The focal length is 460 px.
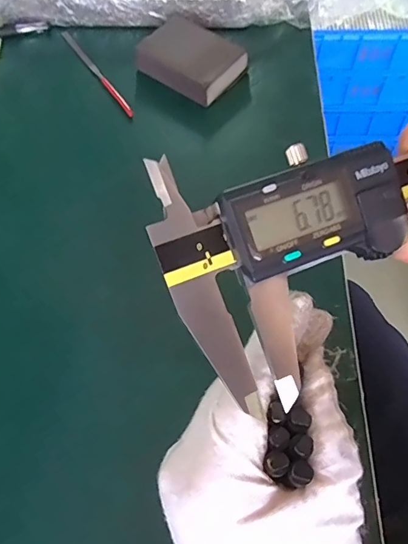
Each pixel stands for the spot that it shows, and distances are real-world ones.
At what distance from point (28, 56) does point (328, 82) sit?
2.799 feet

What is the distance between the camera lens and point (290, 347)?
147mm

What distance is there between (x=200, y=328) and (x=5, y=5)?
0.541m

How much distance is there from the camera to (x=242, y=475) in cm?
13.8

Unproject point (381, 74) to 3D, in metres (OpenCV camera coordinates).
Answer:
(0.439, -0.479, 1.178)

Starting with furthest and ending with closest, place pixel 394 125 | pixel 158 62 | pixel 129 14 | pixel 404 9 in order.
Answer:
1. pixel 394 125
2. pixel 404 9
3. pixel 129 14
4. pixel 158 62

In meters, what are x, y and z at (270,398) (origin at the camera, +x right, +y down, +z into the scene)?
(0.022, 0.043, 0.150)

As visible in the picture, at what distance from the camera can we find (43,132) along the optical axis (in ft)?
1.879

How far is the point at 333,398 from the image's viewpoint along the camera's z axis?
0.163 metres

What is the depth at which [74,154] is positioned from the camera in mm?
589

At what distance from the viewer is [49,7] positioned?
53.7cm

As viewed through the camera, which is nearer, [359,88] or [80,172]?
[80,172]

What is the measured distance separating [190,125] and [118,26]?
175mm

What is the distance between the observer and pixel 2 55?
545 millimetres

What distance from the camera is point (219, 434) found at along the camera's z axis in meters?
0.145

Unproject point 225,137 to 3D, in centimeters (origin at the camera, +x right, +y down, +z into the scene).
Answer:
(2.1, -12.5, 45.4)

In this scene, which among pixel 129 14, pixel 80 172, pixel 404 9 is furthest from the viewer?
pixel 404 9

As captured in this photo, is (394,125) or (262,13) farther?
(394,125)

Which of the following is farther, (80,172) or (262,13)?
(80,172)

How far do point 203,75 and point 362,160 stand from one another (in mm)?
359

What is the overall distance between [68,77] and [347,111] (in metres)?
0.895

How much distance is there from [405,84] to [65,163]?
0.958m

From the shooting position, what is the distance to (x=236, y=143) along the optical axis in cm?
44.6
